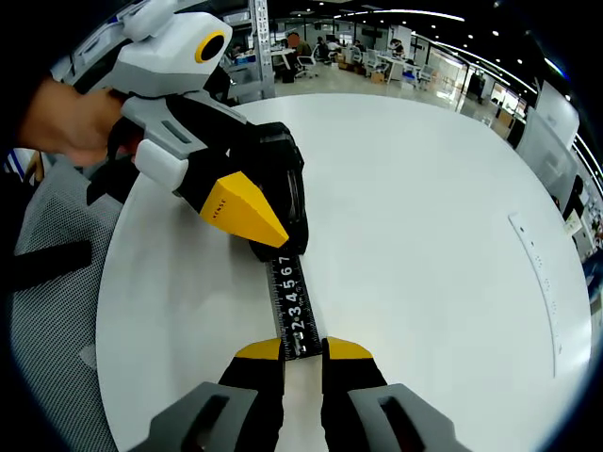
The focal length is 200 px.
how far is pixel 382,77 from pixel 343,232 in real life 456.2 cm
Does the camera see pixel 221,185 at a greater distance than pixel 371,203? Write 1 for yes and 0 for no. 0
Give me the range from the camera to pixel 382,77. 286.0 cm
If I'm looking through this camera, how far away is pixel 343,232? 17.5 cm
What is the distance between pixel 313,121 and pixel 371,203, measured point to point? 20.7 cm
Depth of pixel 216,369 from the viewer? 11.4 cm
Pixel 429,144 is how far from the camera? 26.7 cm
Find the depth of pixel 313,121. 30.0 cm
